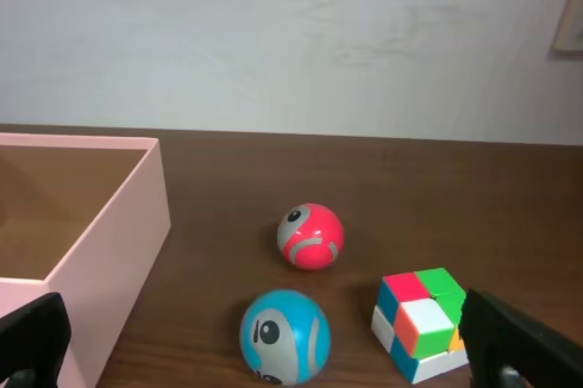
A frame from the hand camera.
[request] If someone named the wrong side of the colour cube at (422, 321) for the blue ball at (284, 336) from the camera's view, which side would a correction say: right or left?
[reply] Left
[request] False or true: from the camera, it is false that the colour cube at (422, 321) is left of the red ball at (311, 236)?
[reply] True
